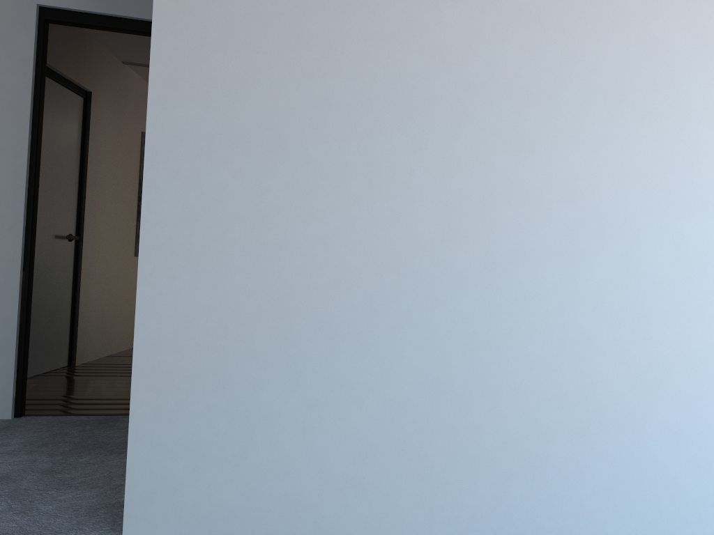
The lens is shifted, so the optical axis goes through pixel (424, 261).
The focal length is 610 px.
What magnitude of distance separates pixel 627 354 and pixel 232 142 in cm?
140

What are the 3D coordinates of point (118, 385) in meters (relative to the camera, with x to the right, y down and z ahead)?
(-2.00, 0.81, 4.00)

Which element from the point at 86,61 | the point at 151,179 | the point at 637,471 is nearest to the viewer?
the point at 151,179

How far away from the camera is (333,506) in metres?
1.87

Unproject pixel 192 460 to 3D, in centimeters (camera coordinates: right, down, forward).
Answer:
(-69, 60, 184)

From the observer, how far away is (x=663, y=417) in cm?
197

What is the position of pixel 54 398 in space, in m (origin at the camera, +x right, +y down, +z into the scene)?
(-2.14, 0.79, 3.56)

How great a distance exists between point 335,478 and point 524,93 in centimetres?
134

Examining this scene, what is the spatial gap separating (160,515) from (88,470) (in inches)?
29.5

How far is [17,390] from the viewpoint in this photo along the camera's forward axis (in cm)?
309

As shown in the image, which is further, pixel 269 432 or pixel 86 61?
pixel 86 61

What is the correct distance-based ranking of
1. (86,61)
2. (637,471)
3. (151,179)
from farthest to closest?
(86,61), (637,471), (151,179)

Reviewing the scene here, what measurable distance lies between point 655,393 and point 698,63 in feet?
3.54

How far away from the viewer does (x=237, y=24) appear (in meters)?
1.87

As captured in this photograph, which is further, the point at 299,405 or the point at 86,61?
the point at 86,61

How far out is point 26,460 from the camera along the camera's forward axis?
8.06 ft

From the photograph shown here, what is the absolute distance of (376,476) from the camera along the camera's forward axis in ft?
6.18

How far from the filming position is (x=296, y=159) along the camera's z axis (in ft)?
6.16

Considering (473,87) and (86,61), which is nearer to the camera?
(473,87)

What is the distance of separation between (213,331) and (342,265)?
1.42ft

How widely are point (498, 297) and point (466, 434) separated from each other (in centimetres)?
44

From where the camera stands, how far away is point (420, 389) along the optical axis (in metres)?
1.90

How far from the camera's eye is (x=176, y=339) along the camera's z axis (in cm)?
184
